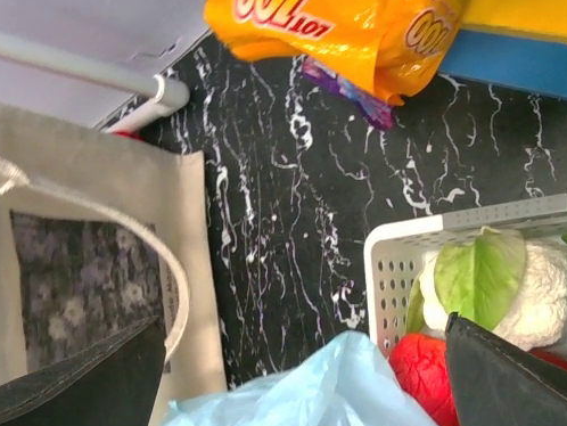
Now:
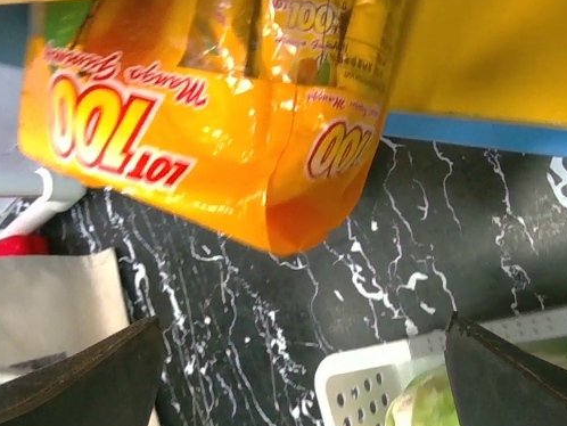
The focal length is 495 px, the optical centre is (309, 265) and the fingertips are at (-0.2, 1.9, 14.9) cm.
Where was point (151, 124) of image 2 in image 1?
out of view
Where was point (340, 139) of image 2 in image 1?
[429, 25]
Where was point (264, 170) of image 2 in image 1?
[378, 32]
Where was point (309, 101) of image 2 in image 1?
out of view
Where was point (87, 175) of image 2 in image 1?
[257, 29]
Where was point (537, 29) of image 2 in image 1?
out of view
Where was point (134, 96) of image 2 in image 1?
out of view
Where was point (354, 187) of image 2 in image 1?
[428, 72]
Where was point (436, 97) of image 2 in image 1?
[498, 15]
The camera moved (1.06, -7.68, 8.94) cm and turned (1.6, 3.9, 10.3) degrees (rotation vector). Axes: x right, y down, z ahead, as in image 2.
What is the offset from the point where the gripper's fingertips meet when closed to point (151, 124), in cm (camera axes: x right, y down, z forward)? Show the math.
Match in image 1: out of view, so can't triangulate
Estimated depth ≈ 15.4 cm
Right of the camera = (x - centre x) · depth / focal length = (151 - 309) · 15.4 / 495 = -4.9 cm
Down from the camera = (y - centre y) · depth / focal length = (124 - 265) · 15.4 / 495 = -4.4 cm
From the fingertips = (right, down, depth) - fingertips = (-4.9, -4.4, 15.4) - (-0.2, 1.9, 14.9) = (-4.7, -6.3, 0.5) cm
Between the fingers? no
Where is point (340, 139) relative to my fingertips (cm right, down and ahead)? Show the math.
Match in image 1: (429, 25)
Lens distortion: small
Without the rotation = (429, 25) rotated by (-1.6, -3.9, -10.3) degrees = (350, 30)
Disparity in y = 30 - 139 = -109 px
Pixels from centre = 30 - 265 = -235 px
Depth = (focal length · move down - pixels from centre · move ahead) / disparity = (495 · (-7.68) - (-235) · 8.94) / (-109) = (-3801.6 - (-2100.9)) / (-109) = -1700.7 / (-109) = 15.6 cm
Right of the camera = (x - centre x) · depth / focal length = (340 - 309) · 15.6 / 495 = 1.0 cm
Down from the camera = (y - centre y) · depth / focal length = (139 - 265) · 15.6 / 495 = -4.0 cm
From the fingertips = (right, down, depth) - fingertips = (1.0, -4.0, 15.6) - (-0.2, 1.9, 14.9) = (1.2, -5.9, 0.7) cm
Between the fingers? no
